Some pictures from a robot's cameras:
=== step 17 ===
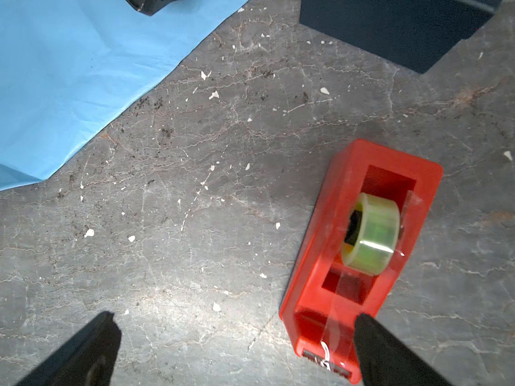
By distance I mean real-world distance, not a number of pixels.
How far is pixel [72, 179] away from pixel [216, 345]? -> 23.3 centimetres
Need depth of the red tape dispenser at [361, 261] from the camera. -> 16.0 centimetres
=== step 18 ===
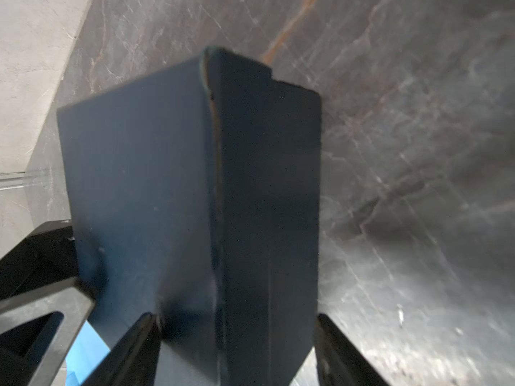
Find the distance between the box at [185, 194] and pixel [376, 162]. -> 8.3 centimetres
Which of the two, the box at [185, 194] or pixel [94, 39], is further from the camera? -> pixel [94, 39]
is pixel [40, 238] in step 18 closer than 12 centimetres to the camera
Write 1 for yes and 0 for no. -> 0
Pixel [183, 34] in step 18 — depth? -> 16.3 centimetres
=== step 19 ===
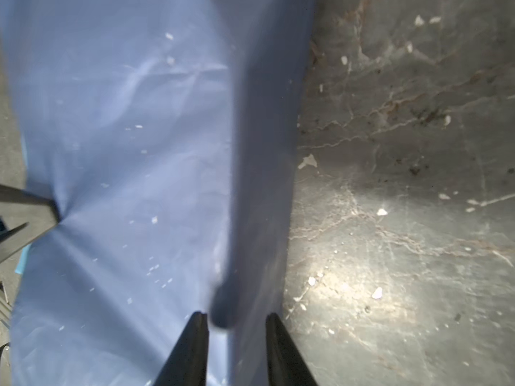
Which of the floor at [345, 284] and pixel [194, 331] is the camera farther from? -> the floor at [345, 284]
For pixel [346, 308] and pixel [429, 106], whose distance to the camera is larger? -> pixel [346, 308]
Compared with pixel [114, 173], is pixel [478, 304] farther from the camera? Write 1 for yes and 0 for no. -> 1
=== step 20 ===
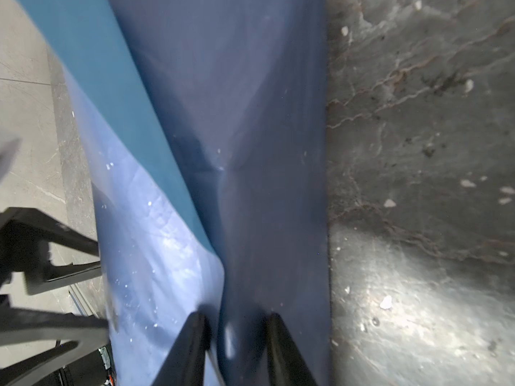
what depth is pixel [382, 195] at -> 11.5 centimetres
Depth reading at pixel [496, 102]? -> 8.9 centimetres
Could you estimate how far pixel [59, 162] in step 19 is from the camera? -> 12.3 centimetres
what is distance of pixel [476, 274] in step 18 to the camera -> 9.7 centimetres
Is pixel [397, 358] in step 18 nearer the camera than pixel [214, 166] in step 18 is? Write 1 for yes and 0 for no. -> 0
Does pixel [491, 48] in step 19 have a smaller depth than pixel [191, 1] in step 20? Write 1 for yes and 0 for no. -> 0
